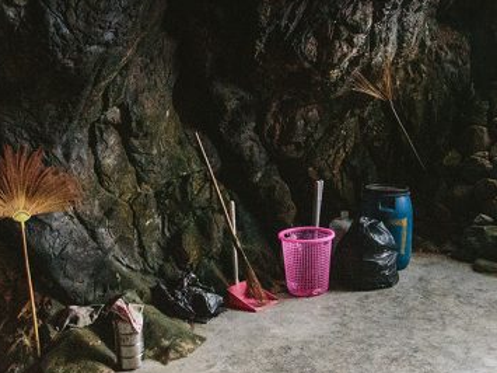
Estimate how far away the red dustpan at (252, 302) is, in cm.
440.6
